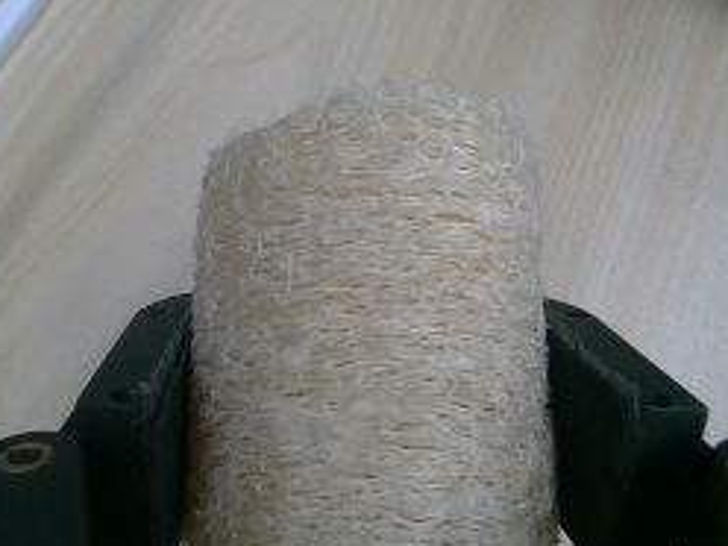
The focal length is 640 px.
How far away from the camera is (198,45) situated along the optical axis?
17.3 centimetres

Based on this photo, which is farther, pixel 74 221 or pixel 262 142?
pixel 74 221

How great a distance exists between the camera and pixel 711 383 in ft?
0.482

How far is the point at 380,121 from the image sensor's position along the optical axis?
0.063 meters

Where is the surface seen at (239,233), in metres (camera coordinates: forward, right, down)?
(0.064, -0.013, -0.004)

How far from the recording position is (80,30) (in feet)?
0.564

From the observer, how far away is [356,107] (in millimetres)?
64

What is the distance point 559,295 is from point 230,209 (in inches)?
4.18

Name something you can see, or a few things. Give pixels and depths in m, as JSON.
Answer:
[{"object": "loofah roll", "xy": [371, 377], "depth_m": 0.057}]

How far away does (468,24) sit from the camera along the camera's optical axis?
182 mm

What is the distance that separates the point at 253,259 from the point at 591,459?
46mm

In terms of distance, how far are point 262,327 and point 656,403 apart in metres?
0.043

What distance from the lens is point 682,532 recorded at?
0.234ft

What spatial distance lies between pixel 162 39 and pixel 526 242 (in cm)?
14.1

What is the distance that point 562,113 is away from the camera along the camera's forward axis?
17.3 centimetres

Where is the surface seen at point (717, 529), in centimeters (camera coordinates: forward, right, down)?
(6.4, 3.4, 2.5)

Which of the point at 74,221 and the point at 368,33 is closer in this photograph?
the point at 74,221

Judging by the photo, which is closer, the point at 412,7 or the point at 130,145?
the point at 130,145
